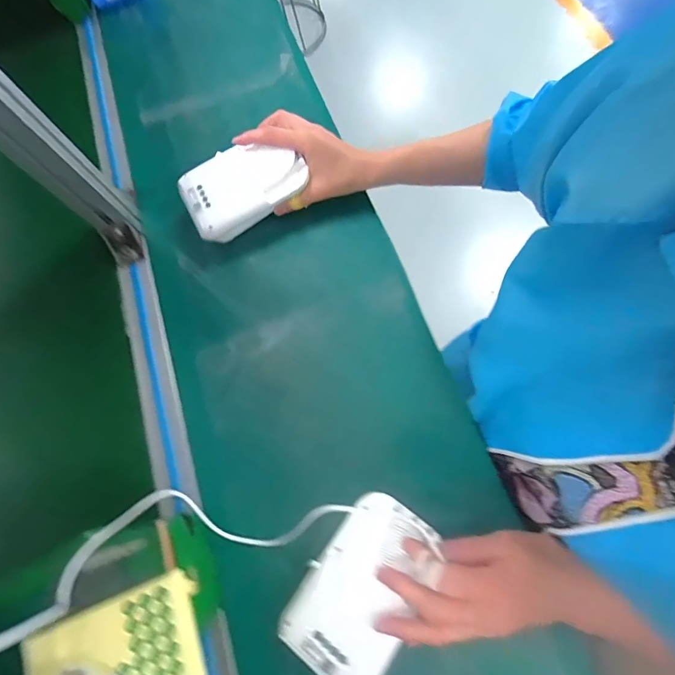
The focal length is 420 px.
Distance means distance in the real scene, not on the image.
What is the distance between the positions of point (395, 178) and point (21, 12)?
0.658 m

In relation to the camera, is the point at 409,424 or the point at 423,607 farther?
the point at 409,424

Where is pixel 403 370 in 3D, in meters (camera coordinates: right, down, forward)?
(0.074, 0.035, 0.469)

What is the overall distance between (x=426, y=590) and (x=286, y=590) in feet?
0.500

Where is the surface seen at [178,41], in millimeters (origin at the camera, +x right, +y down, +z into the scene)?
(-288, -542, 739)

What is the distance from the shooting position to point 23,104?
386mm

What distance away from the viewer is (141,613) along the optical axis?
1.139ft

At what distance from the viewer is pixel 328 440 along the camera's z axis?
46.4cm

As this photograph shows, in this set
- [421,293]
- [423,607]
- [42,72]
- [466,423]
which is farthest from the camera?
[421,293]

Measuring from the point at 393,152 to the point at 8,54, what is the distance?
2.199 feet

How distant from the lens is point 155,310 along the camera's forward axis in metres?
0.534

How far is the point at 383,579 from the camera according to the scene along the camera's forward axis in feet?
1.315

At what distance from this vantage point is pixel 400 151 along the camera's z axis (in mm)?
477

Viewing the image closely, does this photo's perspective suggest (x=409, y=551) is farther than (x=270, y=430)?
No

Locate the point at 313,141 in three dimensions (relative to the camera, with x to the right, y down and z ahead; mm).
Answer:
(-27, -233, 482)

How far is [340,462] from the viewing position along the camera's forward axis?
0.460 metres

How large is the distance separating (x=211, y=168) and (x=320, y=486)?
39.2cm

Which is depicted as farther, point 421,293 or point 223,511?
point 421,293

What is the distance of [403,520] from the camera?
41.6 centimetres

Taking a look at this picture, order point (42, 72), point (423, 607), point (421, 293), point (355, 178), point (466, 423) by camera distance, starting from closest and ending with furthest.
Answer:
point (423, 607), point (466, 423), point (355, 178), point (42, 72), point (421, 293)

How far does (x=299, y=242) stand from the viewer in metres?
0.537

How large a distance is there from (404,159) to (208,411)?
1.202ft

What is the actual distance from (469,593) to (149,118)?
0.712m
